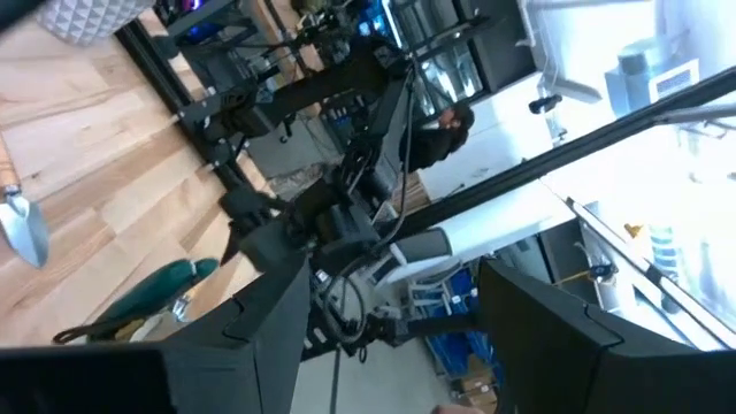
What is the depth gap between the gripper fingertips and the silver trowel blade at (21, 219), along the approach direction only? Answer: 24.4 cm
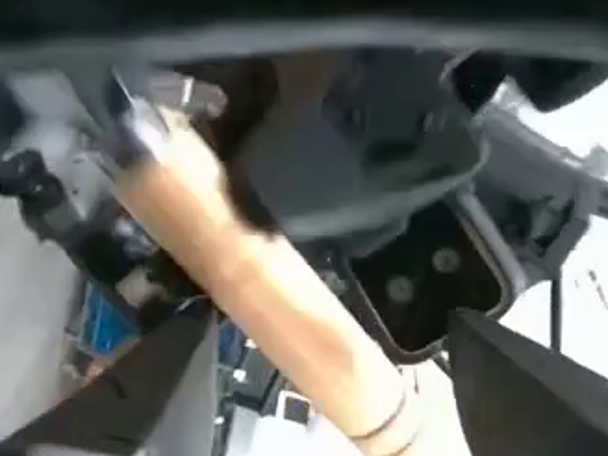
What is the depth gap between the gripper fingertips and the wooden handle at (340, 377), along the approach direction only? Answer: 1.2 cm
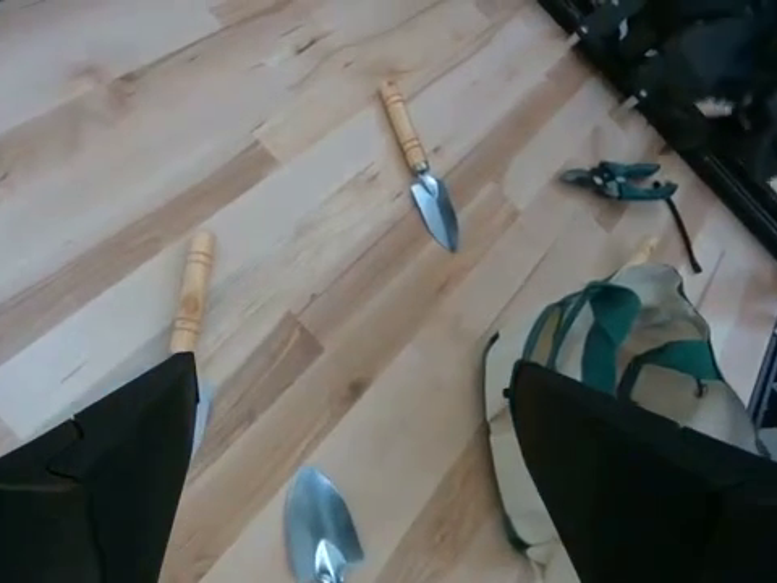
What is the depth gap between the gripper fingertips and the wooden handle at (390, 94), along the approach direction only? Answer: 43.6 cm
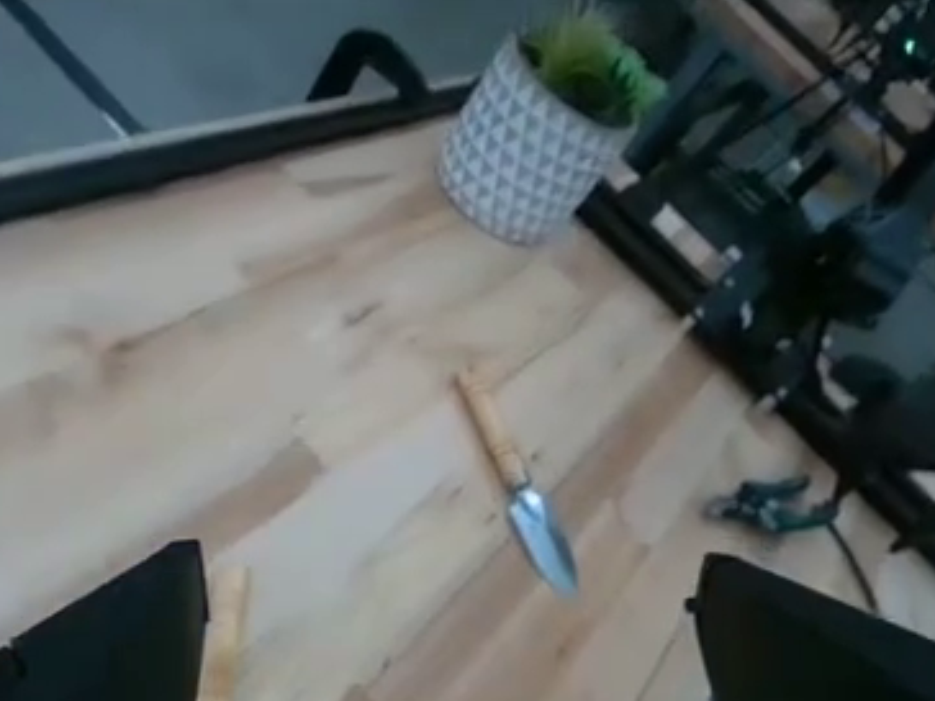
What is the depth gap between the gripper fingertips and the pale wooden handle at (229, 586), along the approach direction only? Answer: 25.8 cm
